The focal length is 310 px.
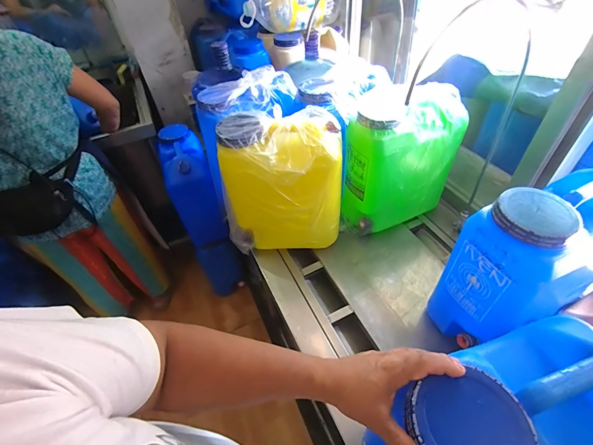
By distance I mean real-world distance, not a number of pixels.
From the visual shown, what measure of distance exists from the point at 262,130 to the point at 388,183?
39.5cm

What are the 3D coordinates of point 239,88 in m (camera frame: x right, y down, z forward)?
(-0.176, -0.417, 0.956)

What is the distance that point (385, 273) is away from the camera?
98.4 cm

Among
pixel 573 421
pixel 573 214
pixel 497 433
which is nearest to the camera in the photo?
pixel 497 433

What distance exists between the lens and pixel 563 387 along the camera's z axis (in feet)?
1.107

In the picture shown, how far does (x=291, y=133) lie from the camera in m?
0.796

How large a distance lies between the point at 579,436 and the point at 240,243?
888mm

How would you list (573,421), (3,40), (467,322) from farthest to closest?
(3,40), (467,322), (573,421)

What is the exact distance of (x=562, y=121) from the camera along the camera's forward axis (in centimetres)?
71.6

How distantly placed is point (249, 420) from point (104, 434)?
3.997 ft

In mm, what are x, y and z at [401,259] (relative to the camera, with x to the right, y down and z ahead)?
(347, 122, 1016)

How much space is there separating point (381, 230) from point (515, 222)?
560mm

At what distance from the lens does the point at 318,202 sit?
87.8 centimetres

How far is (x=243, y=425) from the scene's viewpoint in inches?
47.58

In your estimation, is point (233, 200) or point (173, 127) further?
point (173, 127)

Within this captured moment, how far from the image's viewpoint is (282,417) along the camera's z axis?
4.167ft

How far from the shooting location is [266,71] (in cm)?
101.0

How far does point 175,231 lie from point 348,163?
1184mm

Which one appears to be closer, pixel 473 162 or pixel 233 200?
pixel 233 200

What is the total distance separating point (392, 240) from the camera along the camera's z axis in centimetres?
106.9

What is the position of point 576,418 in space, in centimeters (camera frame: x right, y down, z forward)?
(31.5, 22.1, 34.5)

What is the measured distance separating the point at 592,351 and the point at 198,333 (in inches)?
18.79

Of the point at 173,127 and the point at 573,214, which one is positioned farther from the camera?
the point at 173,127
